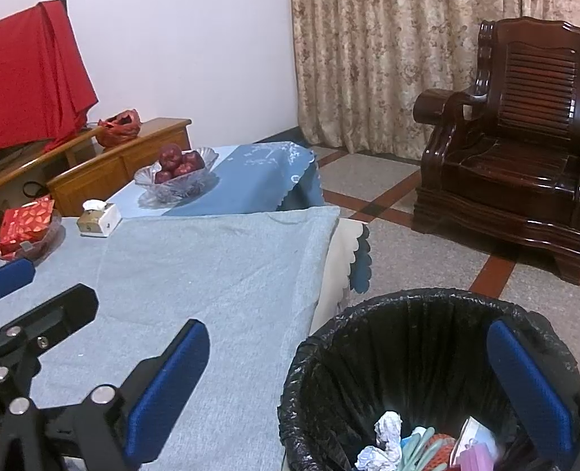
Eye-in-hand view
Which has more distance from the camera: the surface at (464, 431) or the surface at (127, 172)?
=> the surface at (127, 172)
Which one is farther, camera-wise: the surface at (397, 165) or the surface at (504, 39)?
=> the surface at (397, 165)
what's the real distance the surface at (127, 172) to the surface at (52, 242)
No need to be exact.
=> 0.8 m
Estimate depth: the surface at (235, 120). No need to be exact.
=> 2.5 m
How far is it from the surface at (364, 269) over to the surface at (464, 431)? No need to be exact.
=> 0.4 m
How much is the distance from the surface at (235, 120) to the surface at (504, 39)? No need to be exact.
=> 1.9 m
